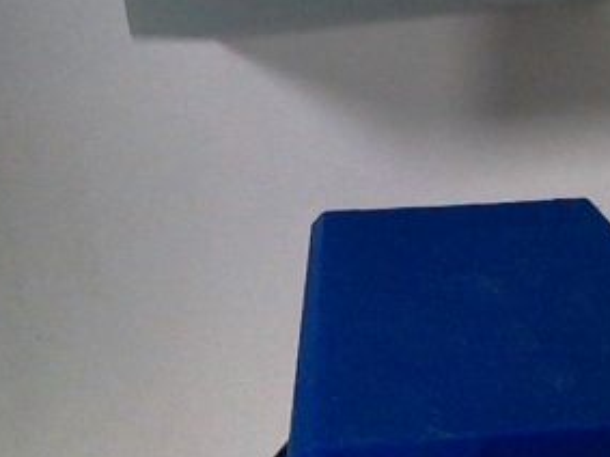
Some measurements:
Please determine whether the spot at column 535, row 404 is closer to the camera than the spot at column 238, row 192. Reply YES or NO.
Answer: YES
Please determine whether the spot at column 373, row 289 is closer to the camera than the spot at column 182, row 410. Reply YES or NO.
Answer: YES
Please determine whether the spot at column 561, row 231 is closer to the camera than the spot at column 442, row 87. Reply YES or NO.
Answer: YES
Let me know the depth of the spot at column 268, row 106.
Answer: Around 19.6 centimeters
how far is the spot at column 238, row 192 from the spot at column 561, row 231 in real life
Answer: Around 10.2 centimeters
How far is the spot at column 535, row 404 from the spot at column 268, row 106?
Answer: Around 13.5 centimeters
